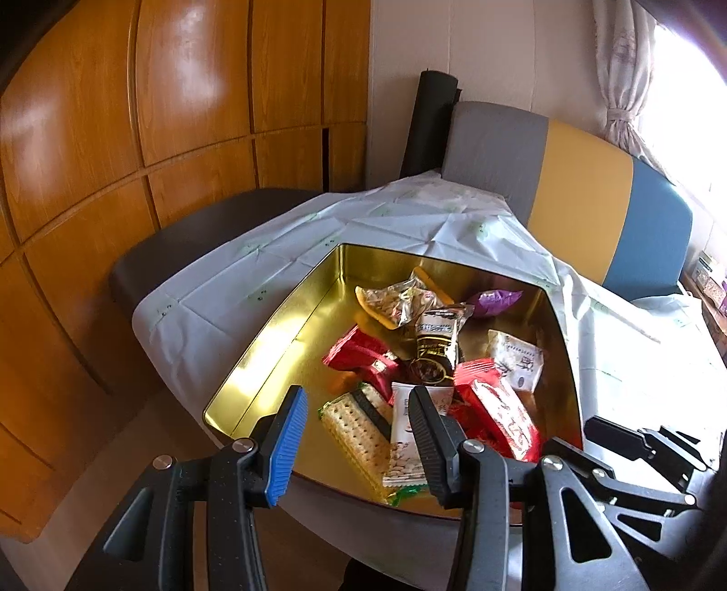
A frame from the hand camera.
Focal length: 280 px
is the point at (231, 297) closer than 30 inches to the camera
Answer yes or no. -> yes
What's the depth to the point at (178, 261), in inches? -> 17.0 inches
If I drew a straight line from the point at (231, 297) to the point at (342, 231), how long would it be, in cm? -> 23.9 centimeters
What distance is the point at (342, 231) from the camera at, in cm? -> 49.0 centimeters
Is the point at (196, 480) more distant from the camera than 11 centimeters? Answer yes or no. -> no
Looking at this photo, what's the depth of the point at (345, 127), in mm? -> 1096 millimeters
